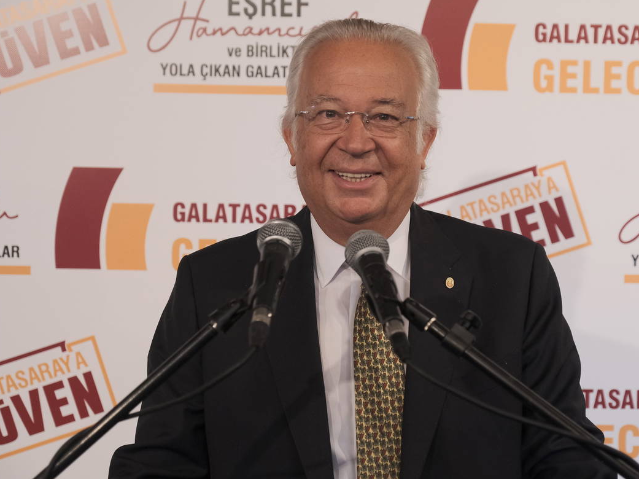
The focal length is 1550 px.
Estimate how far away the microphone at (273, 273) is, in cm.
167.0
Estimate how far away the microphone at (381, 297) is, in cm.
168.0
